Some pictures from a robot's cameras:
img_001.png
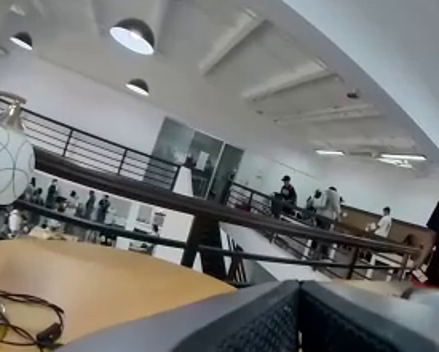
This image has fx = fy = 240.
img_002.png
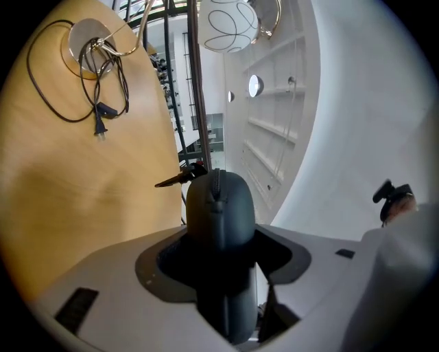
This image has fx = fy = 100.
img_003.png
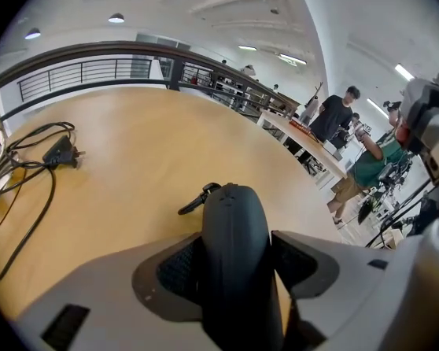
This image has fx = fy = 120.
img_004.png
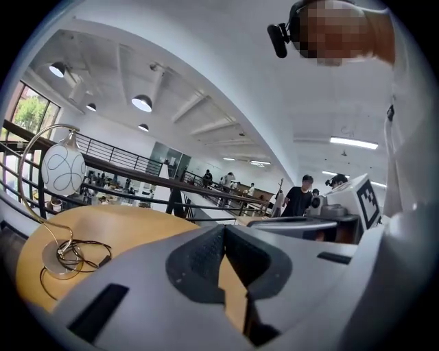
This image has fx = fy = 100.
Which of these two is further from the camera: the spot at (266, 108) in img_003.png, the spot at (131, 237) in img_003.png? The spot at (266, 108) in img_003.png
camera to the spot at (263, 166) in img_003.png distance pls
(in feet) 0.9 feet
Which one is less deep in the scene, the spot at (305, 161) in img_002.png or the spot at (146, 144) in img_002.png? The spot at (146, 144) in img_002.png
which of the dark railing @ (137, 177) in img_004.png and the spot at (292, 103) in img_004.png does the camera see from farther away The spot at (292, 103) in img_004.png
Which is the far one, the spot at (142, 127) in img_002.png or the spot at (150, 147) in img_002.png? The spot at (150, 147) in img_002.png
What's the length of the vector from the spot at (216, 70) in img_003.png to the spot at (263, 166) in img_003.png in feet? 3.3 feet
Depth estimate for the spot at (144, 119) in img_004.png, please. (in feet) 13.6 feet
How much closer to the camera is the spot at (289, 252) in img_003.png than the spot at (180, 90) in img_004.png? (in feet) 9.4 feet
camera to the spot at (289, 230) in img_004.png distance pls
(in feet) 0.3 feet
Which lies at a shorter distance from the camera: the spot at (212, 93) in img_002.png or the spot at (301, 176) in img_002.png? The spot at (301, 176) in img_002.png
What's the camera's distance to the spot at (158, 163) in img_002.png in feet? 1.4 feet
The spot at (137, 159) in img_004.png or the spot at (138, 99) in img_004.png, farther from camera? The spot at (137, 159) in img_004.png
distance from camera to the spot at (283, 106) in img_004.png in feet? 7.4 feet
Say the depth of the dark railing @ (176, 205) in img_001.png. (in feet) 3.9 feet
